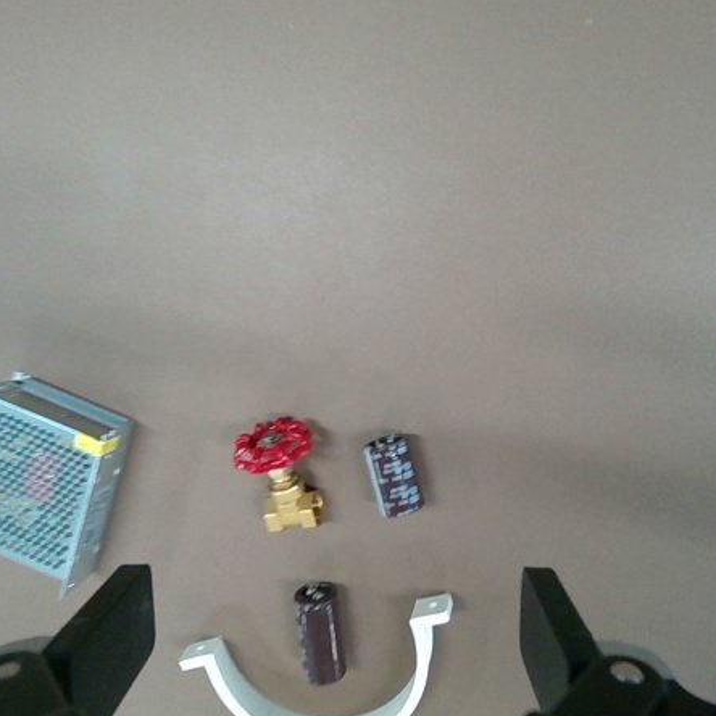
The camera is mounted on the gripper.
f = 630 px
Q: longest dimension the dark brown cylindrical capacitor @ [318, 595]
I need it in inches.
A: 2.7
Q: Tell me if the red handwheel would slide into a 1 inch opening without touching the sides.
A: Nope.
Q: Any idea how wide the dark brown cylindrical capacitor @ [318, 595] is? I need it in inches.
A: 1.1
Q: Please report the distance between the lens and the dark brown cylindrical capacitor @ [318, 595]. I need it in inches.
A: 16.7
